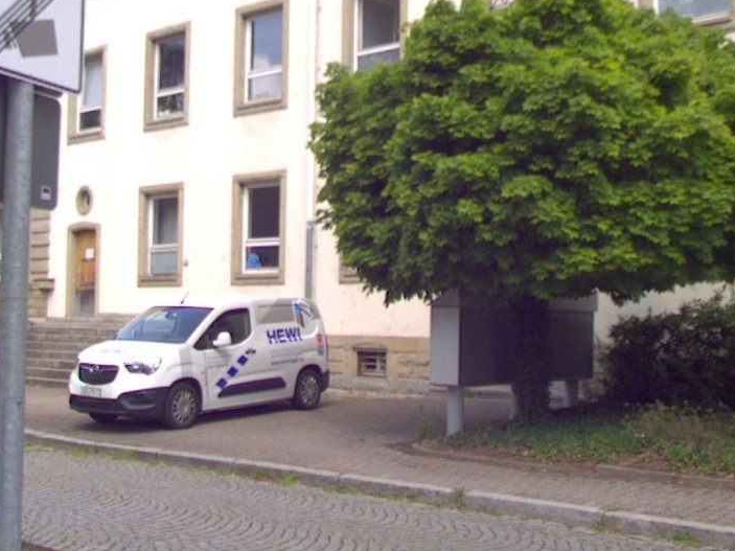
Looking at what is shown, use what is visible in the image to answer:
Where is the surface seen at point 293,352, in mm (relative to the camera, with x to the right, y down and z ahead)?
(-1159, 1155, 16019)

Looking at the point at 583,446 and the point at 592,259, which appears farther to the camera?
the point at 583,446

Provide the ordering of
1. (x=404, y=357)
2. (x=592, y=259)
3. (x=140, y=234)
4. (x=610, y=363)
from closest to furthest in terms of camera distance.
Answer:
(x=592, y=259) → (x=610, y=363) → (x=404, y=357) → (x=140, y=234)

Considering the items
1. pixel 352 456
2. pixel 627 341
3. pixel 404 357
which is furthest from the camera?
pixel 404 357

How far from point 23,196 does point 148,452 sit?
1574cm

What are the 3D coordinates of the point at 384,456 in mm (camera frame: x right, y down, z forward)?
(169, 2011, 11961)

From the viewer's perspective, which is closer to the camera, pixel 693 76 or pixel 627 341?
pixel 693 76

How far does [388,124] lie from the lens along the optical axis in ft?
38.8

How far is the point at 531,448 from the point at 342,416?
15.2 feet

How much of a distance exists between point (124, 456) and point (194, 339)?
141 inches

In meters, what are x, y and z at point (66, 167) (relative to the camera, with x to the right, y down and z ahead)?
(-7.51, -2.61, 25.46)

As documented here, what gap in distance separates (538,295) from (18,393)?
11.8 m

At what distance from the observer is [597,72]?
1013 cm

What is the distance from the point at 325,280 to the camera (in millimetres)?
20112

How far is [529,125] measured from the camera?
1028 cm

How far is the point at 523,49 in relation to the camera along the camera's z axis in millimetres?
10983

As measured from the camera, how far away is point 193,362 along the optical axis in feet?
47.1

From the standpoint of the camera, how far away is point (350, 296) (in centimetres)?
1971

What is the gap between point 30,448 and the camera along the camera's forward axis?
13.7 metres

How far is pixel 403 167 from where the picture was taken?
37.4ft

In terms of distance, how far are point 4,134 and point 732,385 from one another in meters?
20.2

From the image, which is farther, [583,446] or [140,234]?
[140,234]

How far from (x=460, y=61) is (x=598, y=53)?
141cm
